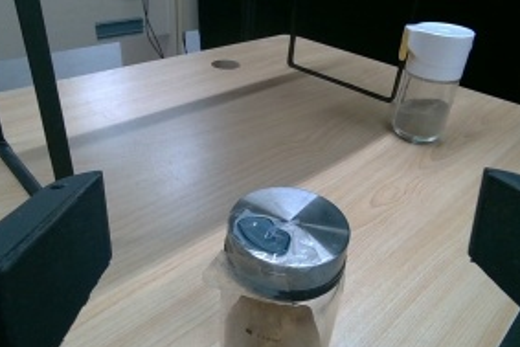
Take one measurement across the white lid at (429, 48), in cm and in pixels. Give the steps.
True size ≈ 8.5 cm
Opposite edges: (403, 42), (467, 58)
Apparent size = √((467 − 403)² + (58 − 42)²) = 66 px
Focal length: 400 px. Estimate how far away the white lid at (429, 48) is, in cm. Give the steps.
Distance = focal length × true size ÷ apparent size = 400 × 8.5 ÷ 66 = 51.5 cm
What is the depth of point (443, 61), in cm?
52.4
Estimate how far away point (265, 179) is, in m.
0.450
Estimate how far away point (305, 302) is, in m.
0.208
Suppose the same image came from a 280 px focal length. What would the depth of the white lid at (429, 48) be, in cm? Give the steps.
Distance = focal length × true size ÷ apparent size = 280 × 8.5 ÷ 66 = 36.1 cm
